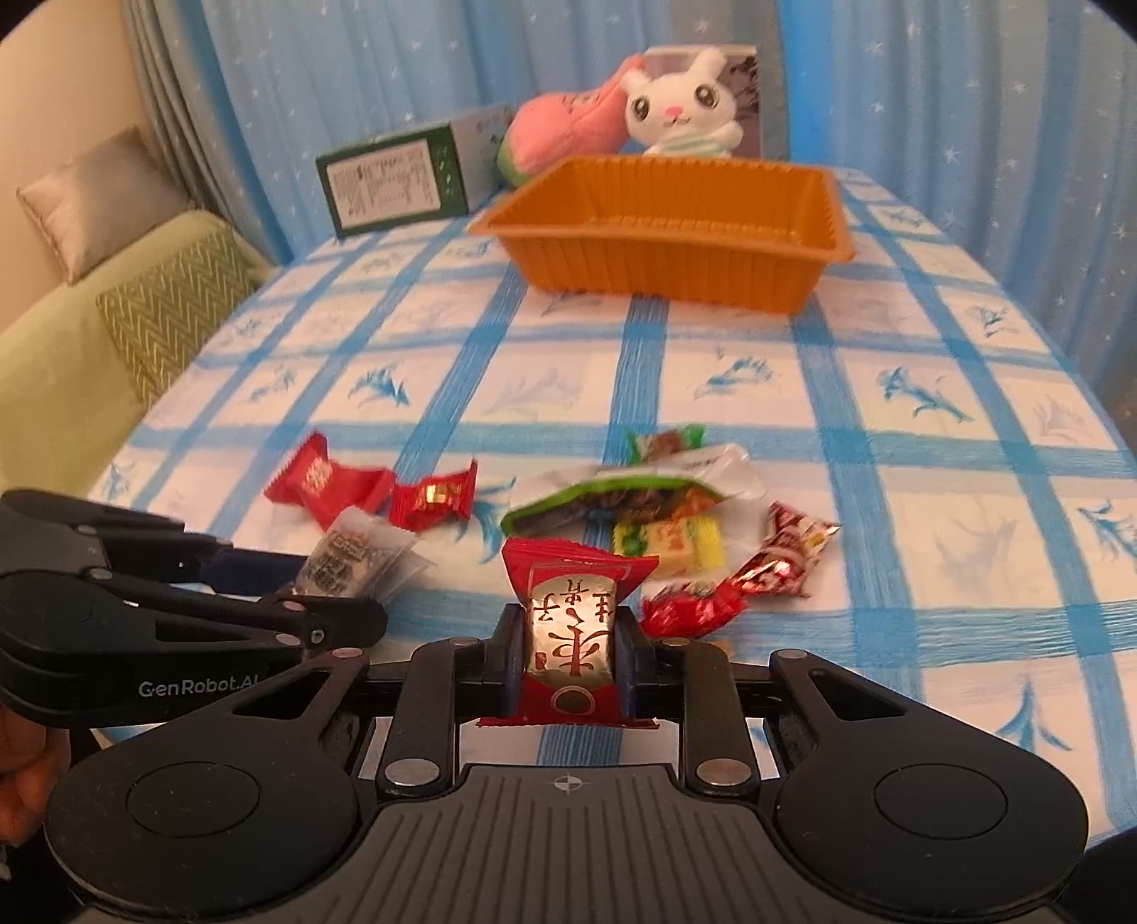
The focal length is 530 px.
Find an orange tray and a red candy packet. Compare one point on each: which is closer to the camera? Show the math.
Orange tray: pixel (610, 203), depth ≈ 47.8 cm
Red candy packet: pixel (424, 505), depth ≈ 24.6 cm
Depths: 24.6 < 47.8
Closer: red candy packet
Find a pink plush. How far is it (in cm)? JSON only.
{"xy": [554, 126], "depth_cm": 53.5}
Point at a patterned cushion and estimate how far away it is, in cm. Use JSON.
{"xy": [160, 319], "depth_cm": 89.8}
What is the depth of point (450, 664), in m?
0.086
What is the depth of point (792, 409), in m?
0.276
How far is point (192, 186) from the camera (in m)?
1.060
